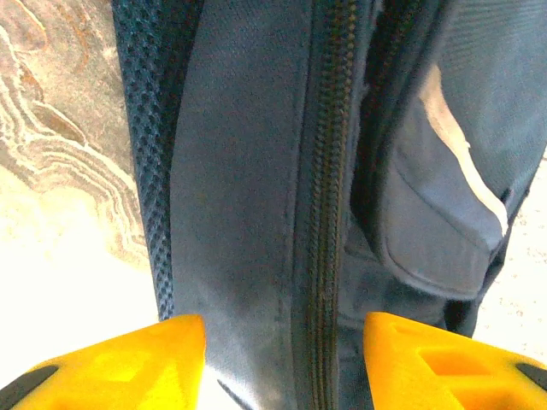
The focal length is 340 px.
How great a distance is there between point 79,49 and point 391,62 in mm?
86

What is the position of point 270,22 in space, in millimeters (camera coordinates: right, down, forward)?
(-2, -42, 77)

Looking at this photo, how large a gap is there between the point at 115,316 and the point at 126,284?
15mm

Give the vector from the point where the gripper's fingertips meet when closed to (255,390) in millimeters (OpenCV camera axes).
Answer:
(-9, 27, 18)

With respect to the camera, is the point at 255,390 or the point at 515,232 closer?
the point at 255,390

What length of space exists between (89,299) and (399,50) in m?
0.133

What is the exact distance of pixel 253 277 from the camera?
94 mm

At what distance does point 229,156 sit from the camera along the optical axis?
9.1cm

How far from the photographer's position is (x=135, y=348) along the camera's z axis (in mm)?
71

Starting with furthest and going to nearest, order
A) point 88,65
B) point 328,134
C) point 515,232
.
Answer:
1. point 515,232
2. point 88,65
3. point 328,134

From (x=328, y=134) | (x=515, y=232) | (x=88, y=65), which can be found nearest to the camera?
(x=328, y=134)

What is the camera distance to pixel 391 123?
8.8 centimetres

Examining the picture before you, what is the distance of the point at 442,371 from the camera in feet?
0.235

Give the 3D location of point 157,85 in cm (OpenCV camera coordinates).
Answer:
(-3.7, -3.7, 10.3)

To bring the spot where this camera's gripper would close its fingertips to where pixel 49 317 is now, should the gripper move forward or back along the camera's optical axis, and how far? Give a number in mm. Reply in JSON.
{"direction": "forward", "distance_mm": 25}

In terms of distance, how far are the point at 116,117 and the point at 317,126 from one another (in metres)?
0.071

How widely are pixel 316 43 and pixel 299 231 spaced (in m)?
0.042

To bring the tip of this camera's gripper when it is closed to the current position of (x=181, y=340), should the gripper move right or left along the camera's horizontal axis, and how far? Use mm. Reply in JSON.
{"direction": "left", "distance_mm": 23}

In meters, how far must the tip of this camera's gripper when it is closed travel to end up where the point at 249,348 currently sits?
0.017

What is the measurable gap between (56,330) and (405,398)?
120 millimetres

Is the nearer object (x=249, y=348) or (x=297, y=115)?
(x=297, y=115)

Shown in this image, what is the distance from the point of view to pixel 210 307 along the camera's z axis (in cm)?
11.0

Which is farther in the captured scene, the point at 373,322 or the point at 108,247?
the point at 108,247

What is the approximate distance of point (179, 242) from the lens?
0.113 m

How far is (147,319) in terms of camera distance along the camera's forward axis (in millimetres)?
149

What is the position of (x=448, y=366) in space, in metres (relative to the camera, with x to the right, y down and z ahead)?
(0.037, 0.035, 0.071)

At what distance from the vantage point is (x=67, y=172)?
10.4 centimetres
